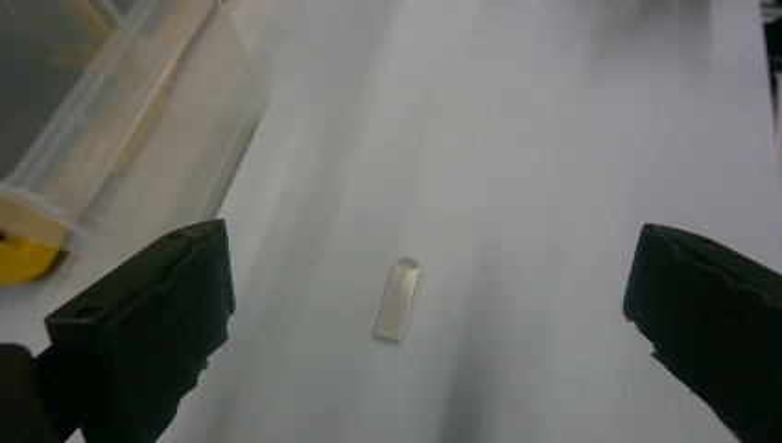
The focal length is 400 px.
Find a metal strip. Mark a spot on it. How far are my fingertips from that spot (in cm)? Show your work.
Where the fingertips would meet: pixel (425, 248), depth ~ 11.4 cm
Metal strip: pixel (399, 299), depth ~ 18.5 cm
Forward = object depth - fingertip depth = 18.5 - 11.4 = 7.1 cm
Right of the fingertips ~ -0.6 cm
Down from the fingertips ~ 2.8 cm
Total distance = sqrt(forward**2 + right**2 + down**2) = sqrt(7.1**2 + (-0.6)**2 + 2.8**2) = 7.7 cm
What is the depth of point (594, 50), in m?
0.236
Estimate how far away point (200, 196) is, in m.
0.221
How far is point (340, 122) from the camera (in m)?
0.233
